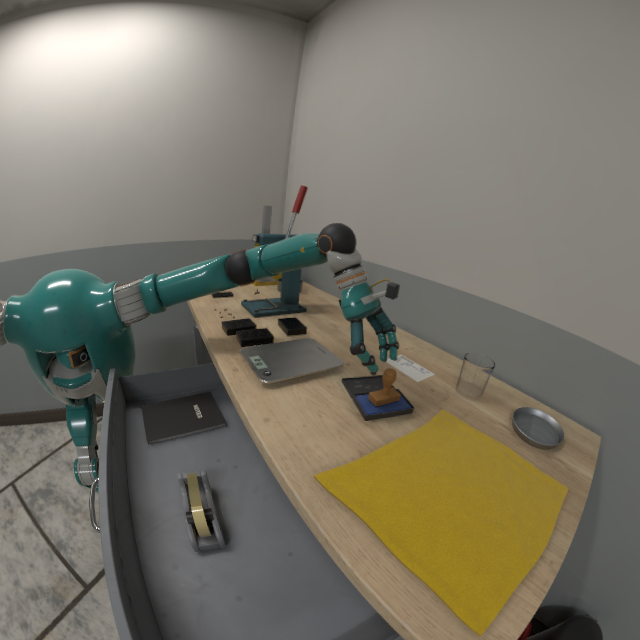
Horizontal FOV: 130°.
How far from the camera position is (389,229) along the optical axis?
100.3 centimetres

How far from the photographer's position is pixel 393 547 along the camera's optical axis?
256mm

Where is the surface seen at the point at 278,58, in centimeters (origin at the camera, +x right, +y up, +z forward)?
(-26.9, 169.8, 125.2)

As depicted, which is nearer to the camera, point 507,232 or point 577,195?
point 577,195

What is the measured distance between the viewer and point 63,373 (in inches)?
21.92

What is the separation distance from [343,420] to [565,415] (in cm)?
60.7

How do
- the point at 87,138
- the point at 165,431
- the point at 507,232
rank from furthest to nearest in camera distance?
the point at 87,138 → the point at 507,232 → the point at 165,431

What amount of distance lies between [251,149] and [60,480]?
2215mm

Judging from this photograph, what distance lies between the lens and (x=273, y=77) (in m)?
1.302

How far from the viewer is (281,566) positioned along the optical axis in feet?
1.090

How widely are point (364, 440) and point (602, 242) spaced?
2.310 feet

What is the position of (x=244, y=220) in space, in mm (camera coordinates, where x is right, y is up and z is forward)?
(-460, 606, 1598)

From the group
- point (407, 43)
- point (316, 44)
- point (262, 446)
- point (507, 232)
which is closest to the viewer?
point (262, 446)

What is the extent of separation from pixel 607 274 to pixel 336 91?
1.412m

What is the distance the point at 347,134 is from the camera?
1.109 meters

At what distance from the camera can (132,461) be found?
47.3 cm

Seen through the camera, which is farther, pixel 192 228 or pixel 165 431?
pixel 192 228

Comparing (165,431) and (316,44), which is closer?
(165,431)

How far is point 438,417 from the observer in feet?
1.673

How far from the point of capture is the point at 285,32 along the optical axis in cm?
117.2

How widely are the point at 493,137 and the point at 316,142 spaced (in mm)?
1005

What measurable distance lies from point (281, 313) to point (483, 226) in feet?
2.395

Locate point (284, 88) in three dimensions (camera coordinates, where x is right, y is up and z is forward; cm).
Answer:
(-22.8, 149.0, 137.0)
